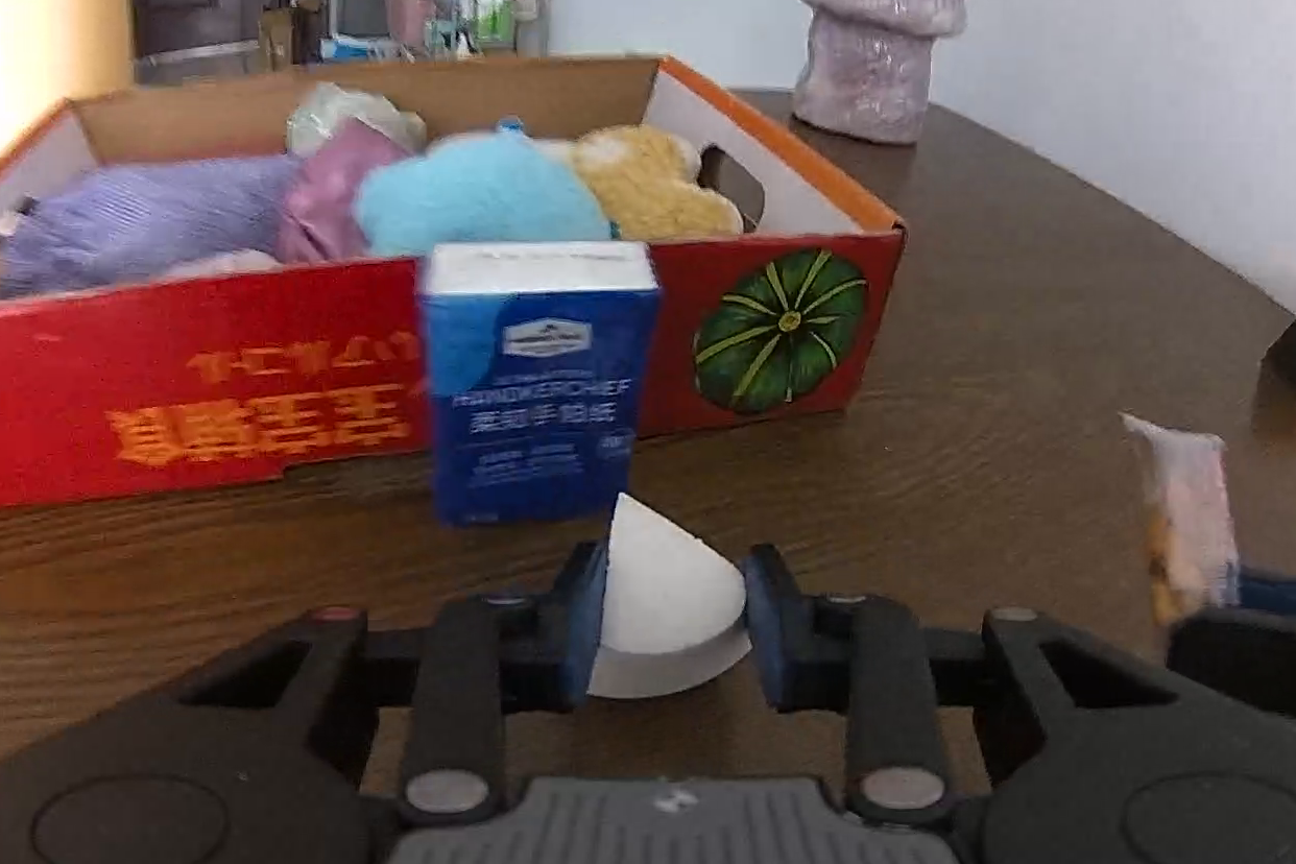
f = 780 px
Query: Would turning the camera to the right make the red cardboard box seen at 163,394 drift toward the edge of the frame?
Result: Yes
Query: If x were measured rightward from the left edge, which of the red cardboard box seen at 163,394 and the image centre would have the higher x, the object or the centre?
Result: The centre
